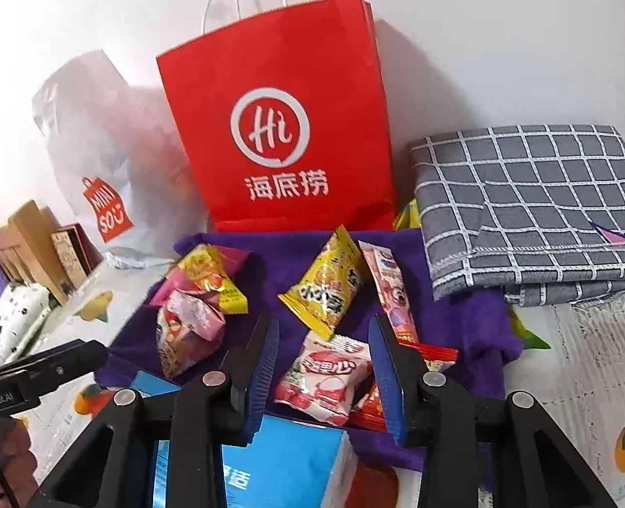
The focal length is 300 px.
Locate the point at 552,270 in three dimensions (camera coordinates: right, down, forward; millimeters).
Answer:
(192, 16, 188)

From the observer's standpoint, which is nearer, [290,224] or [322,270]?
[322,270]

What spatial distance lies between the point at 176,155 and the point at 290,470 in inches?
15.07

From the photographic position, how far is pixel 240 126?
0.924ft

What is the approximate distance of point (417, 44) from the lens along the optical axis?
11.10 inches

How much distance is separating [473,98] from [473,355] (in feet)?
1.01

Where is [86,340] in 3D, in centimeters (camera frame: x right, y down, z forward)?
(-29.4, 11.4, 30.2)

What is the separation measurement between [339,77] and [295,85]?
0.04 metres

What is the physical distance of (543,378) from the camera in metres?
0.16

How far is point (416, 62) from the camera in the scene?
11.70 inches

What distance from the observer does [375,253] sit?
27.2cm

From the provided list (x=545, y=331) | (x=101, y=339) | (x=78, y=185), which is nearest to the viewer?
(x=545, y=331)

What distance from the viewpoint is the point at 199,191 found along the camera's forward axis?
38.6 centimetres

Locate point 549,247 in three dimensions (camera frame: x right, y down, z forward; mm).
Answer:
(206, -3, 204)

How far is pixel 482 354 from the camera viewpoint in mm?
176

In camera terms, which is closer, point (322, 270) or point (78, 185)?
point (322, 270)

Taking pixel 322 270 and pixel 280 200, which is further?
pixel 280 200

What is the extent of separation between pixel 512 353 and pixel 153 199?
1.324 ft

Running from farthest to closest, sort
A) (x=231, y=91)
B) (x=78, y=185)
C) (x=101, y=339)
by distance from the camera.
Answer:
(x=78, y=185)
(x=101, y=339)
(x=231, y=91)

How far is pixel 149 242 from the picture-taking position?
37.6cm

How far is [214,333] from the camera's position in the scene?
0.747 ft

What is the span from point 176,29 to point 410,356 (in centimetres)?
47.1

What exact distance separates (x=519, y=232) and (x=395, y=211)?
0.14 m
